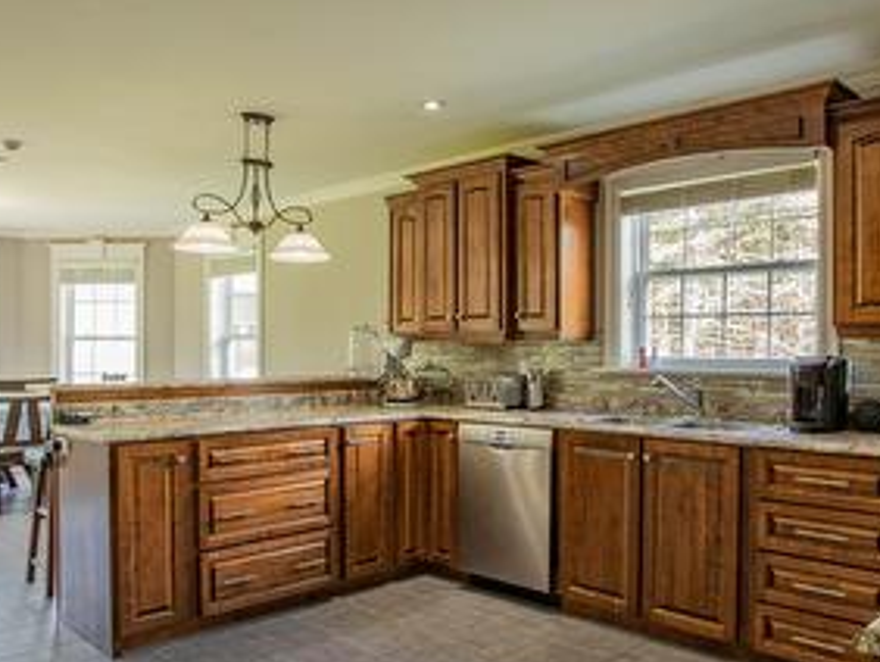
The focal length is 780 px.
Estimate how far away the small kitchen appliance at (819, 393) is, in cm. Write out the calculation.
Edge pixels: (821, 356), (821, 432)
Real size ≈ 32.1 cm
Apparent size = 432 - 356 = 76 px
Distance = focal length * real size / apparent size = 780 * 32.1 / 76 = 329.4 cm
